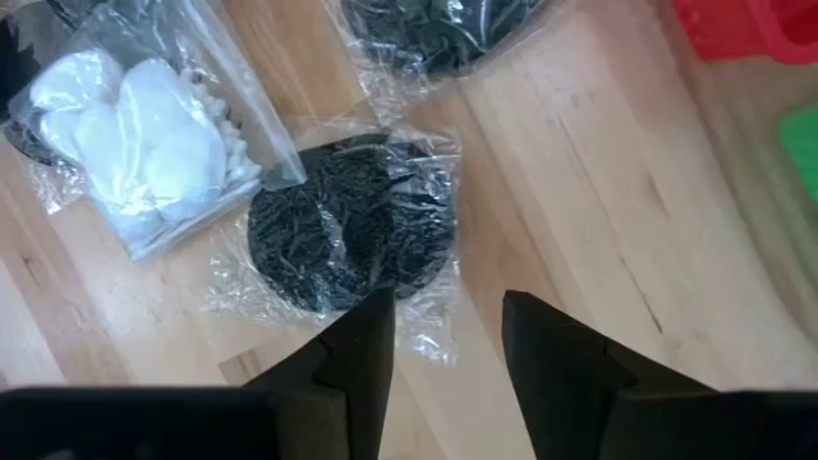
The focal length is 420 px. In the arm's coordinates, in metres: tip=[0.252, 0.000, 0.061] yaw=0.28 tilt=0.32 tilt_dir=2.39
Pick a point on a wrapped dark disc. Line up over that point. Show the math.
Wrapped dark disc: pixel (345, 237)
Going straight down, the gripper lands at: (463, 260)
Offset right in the picture ≈ -0.049 m
Offset up in the picture ≈ 0.011 m
Picture right, in the arm's axes = (cos(yaw), sin(yaw)) = (cos(0.28), sin(0.28)) = (0.961, 0.276)
Picture up, in the arm's axes = (-sin(yaw), cos(yaw)) = (-0.276, 0.961)
Move = offset right × picture right + offset up × picture up = -0.049 × (0.961, 0.276) + 0.011 × (-0.276, 0.961) = (-0.050, -0.003) m
Goal = tip + move = (0.252, 0.000) + (-0.050, -0.003) = (0.202, -0.003) m
Distance to move = √((-0.050)² + (-0.003)²) = 0.050 m
Lined up to begin with (within 0.02 m)? 0.050 ≥ 0.02, so no
